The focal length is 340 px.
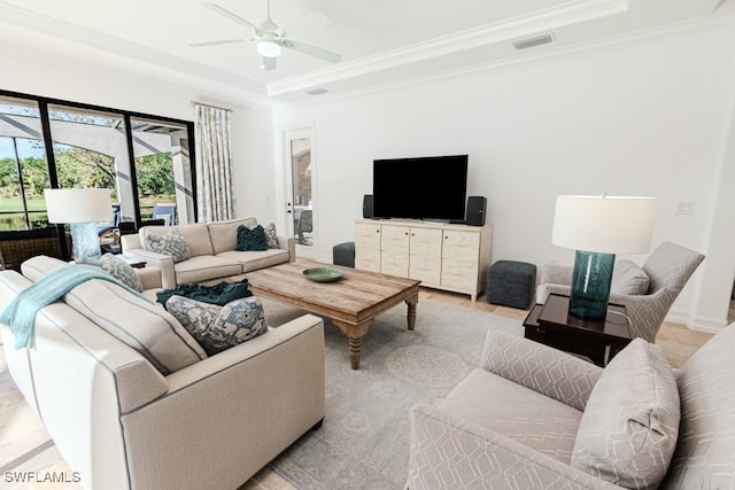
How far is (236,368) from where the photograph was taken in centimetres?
133

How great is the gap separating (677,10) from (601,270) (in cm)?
256

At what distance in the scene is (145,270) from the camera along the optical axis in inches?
121

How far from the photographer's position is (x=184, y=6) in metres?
2.90

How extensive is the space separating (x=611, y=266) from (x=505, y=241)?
7.59 ft

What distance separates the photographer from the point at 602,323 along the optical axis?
185cm

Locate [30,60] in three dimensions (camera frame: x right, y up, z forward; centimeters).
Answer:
(-358, 196, 360)

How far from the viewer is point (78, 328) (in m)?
1.25

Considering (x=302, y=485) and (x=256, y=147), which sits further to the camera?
(x=256, y=147)

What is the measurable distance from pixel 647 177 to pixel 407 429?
10.8ft

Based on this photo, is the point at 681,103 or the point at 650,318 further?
the point at 681,103

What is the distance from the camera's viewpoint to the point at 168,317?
1250 mm

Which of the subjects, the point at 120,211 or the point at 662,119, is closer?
the point at 662,119

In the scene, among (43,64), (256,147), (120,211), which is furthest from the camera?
(256,147)

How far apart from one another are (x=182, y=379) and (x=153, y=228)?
3.20 metres

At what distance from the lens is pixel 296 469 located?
1.57 metres

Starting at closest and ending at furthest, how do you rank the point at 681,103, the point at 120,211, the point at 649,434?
the point at 649,434 < the point at 681,103 < the point at 120,211

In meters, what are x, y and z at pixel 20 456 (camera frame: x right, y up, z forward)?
(-1.69, -1.03, 1.65)

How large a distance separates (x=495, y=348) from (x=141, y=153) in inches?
203

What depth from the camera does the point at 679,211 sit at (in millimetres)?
3166

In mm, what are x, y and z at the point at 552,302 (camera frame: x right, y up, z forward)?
(1188, -368, 2172)

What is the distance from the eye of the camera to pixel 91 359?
1.12 m

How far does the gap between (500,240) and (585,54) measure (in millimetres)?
2071
